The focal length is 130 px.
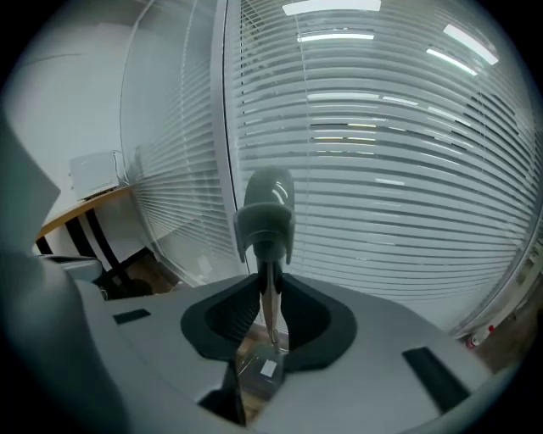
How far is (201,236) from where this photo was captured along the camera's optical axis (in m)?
0.44

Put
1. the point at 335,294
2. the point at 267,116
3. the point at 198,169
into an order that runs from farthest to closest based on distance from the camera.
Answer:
the point at 198,169
the point at 267,116
the point at 335,294

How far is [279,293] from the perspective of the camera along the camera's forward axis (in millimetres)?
99

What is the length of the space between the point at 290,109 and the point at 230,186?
0.20 metres

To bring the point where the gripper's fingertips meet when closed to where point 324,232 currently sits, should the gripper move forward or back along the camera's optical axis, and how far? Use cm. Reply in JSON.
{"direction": "forward", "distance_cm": 13.5}

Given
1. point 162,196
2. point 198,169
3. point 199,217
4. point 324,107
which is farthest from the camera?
point 162,196

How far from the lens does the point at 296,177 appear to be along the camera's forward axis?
0.23m

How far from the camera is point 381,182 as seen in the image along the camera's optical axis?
0.17 m

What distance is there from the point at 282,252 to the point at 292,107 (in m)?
0.23

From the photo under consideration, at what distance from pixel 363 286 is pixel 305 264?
153 mm

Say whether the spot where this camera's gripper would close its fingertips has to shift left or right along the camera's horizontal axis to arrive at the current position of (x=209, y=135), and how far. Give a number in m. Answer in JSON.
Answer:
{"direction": "left", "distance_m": 0.149}

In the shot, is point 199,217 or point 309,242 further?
point 199,217

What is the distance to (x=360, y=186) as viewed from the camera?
0.19 meters

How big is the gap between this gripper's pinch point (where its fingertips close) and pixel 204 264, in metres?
0.54

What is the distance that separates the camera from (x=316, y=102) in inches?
6.42

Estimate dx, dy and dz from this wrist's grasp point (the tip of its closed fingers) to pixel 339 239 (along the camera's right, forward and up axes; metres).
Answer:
(0.139, 0.127, 0.004)

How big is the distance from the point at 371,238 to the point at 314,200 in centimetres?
13.3

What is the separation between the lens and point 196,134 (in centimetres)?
28.8

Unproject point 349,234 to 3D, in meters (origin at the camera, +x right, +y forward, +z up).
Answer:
(0.146, 0.222, -0.038)

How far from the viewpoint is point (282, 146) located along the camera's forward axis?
0.21m

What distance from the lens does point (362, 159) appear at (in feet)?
0.56

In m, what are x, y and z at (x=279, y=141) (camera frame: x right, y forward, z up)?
(0.012, 0.213, 0.133)

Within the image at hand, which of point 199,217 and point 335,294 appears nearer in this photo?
point 335,294

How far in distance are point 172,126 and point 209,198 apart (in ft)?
0.98

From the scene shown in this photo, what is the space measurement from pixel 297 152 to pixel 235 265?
386 mm

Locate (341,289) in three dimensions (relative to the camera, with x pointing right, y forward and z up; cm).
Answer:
(4.4, 6.9, -4.8)

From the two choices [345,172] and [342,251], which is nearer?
[345,172]
